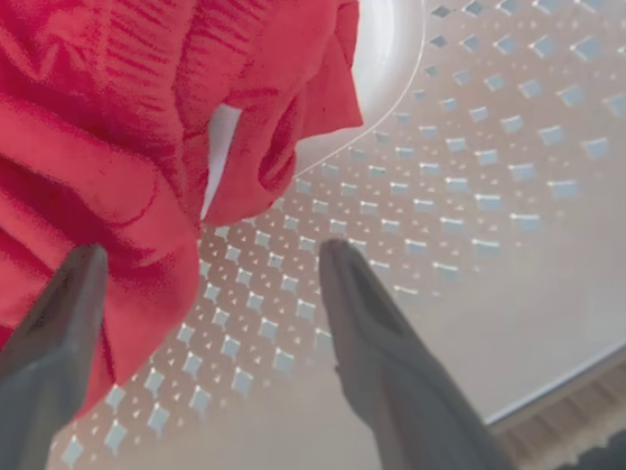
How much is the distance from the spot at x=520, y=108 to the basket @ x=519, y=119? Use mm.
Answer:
roughly 4 mm
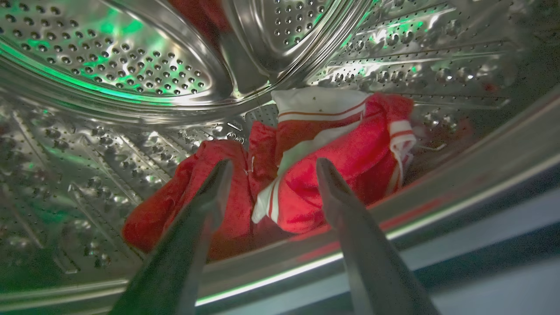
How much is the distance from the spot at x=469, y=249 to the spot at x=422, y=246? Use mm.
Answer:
roughly 21 mm
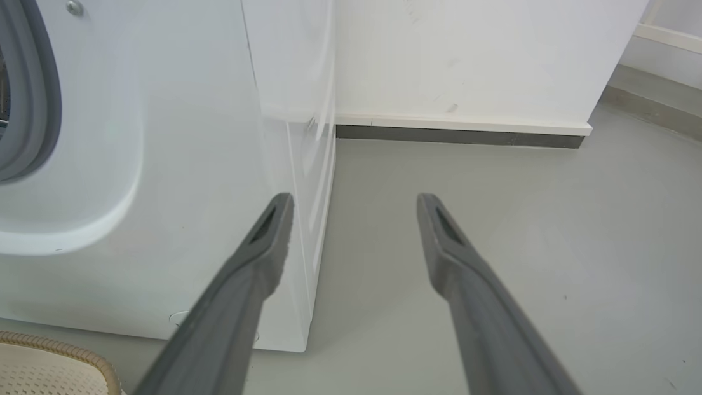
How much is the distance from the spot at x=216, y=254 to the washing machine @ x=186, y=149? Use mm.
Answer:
roughly 119 mm
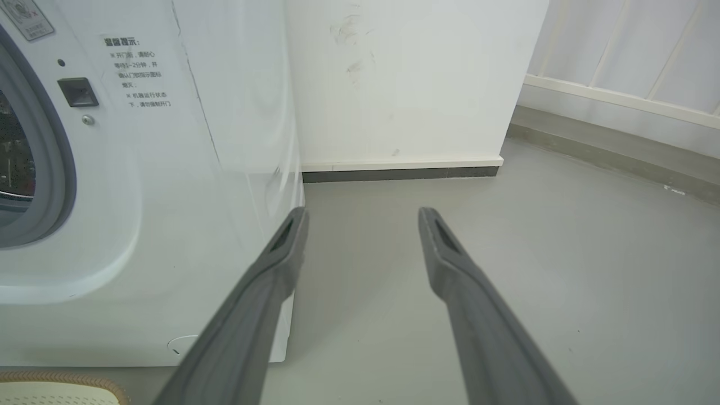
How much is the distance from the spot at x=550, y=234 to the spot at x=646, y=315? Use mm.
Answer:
roughly 266 mm
